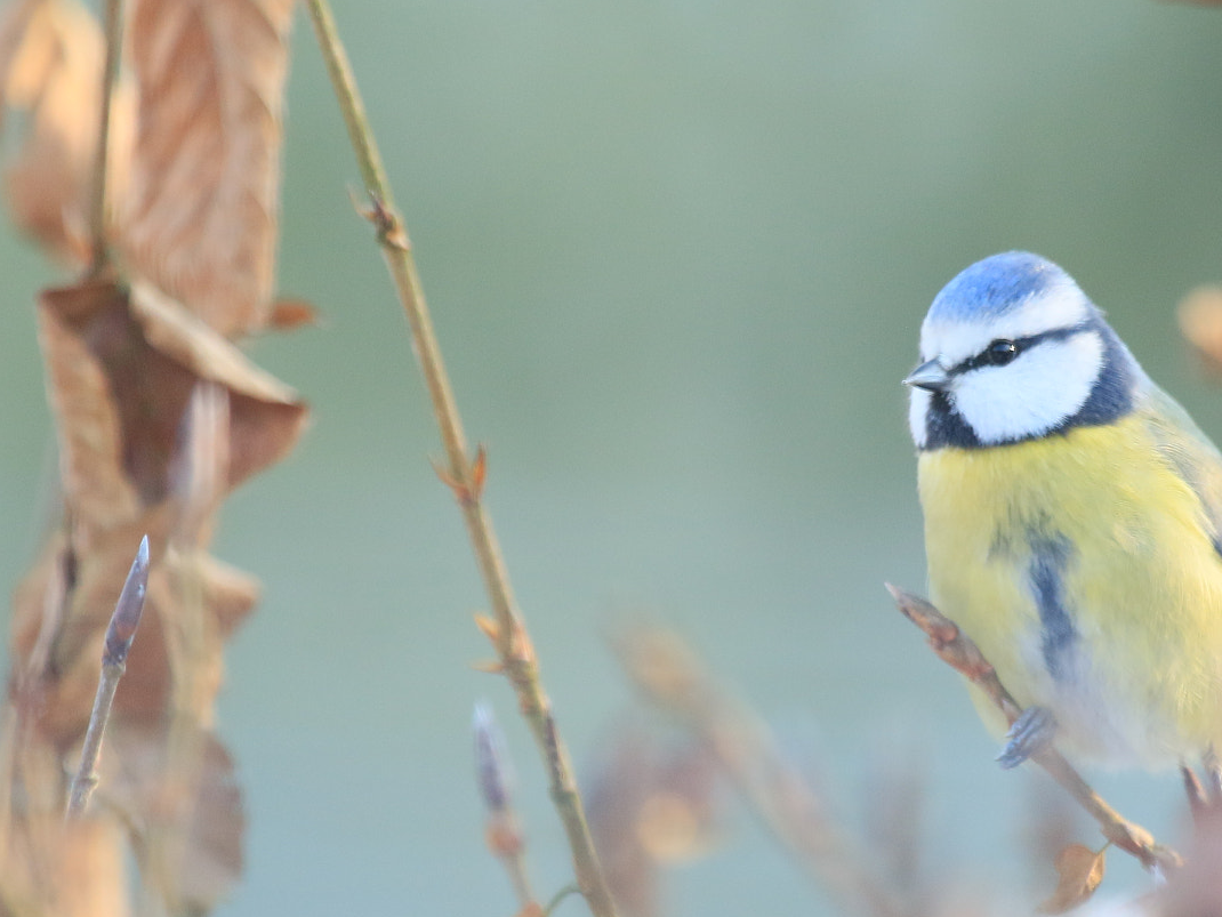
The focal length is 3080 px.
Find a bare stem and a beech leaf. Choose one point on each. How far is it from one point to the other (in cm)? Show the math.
Bare stem: at (1012, 712), depth ≈ 46.6 cm
Beech leaf: at (208, 120), depth ≈ 44.3 cm
Difference across the image ≈ 14.5 cm
Depth difference = 46.6 - 44.3 = 2.3 cm
Distance = √(difference across the image² + depth difference²) = √(14.5² + 2.3²) = 14.7 cm
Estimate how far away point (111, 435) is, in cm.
41.1
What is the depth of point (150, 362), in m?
0.41
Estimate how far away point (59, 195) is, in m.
0.47
